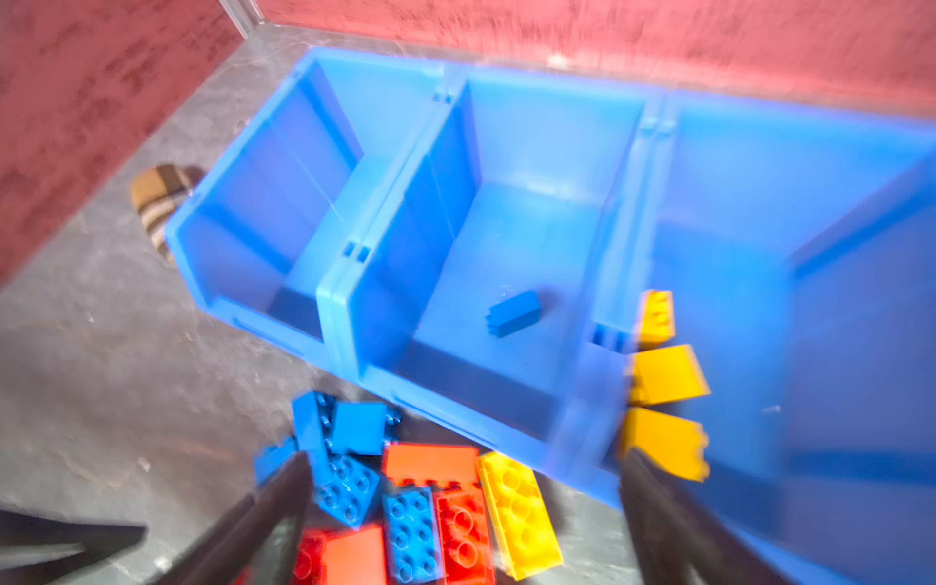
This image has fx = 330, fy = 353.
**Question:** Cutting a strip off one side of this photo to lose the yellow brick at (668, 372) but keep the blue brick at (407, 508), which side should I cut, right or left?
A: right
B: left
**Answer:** A

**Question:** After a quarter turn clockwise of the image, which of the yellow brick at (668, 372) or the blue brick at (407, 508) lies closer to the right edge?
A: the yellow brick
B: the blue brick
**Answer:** A

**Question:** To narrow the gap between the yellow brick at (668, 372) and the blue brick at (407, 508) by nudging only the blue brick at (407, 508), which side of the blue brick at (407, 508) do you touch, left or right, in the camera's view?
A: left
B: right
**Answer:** A

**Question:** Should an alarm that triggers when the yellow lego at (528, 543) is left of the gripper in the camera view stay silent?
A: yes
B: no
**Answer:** A

